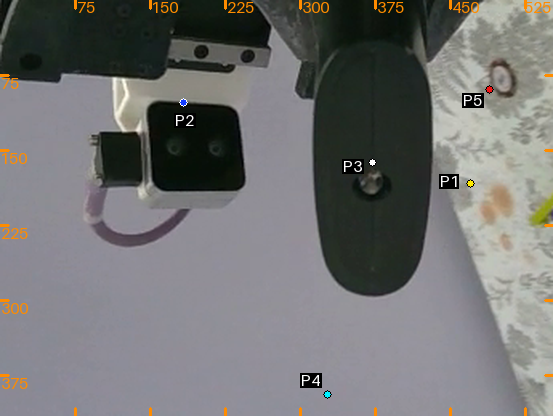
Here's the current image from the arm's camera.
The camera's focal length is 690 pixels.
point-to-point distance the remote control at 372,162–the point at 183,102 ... 230 mm
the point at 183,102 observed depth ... 303 mm
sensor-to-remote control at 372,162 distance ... 83 mm
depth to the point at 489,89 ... 692 mm
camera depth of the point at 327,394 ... 831 mm
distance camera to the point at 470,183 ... 794 mm
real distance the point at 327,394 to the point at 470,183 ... 297 mm
